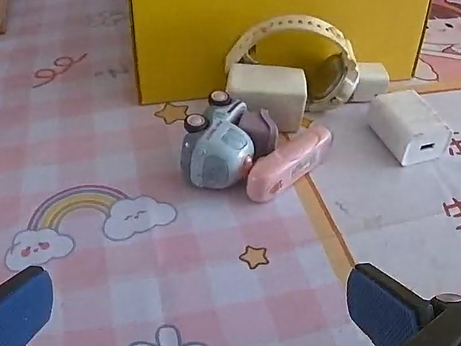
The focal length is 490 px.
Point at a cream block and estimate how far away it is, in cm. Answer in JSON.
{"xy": [266, 89], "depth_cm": 32.2}
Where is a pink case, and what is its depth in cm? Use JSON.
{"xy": [289, 162], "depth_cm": 29.3}
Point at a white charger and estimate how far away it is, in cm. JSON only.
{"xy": [410, 126], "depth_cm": 31.0}
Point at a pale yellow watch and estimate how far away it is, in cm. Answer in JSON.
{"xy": [299, 44], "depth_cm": 34.4}
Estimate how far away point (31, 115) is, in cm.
37.0
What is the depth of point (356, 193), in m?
0.30
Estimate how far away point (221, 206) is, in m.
0.29
